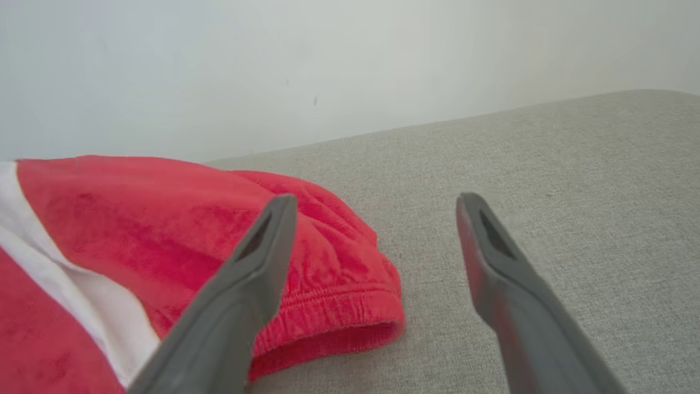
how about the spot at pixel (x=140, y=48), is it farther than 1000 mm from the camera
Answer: no
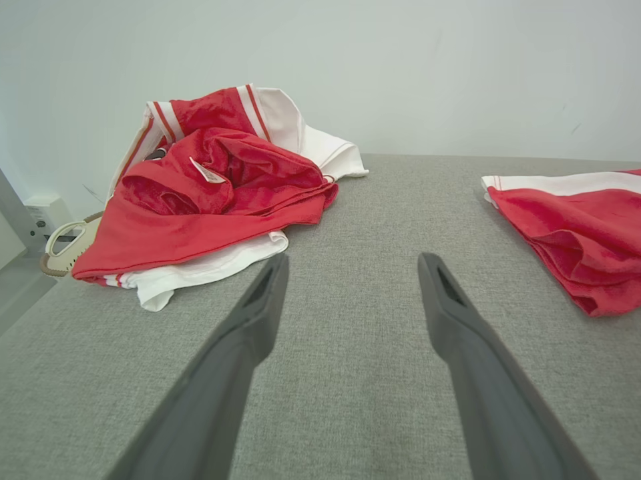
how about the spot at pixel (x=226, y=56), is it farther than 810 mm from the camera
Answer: no
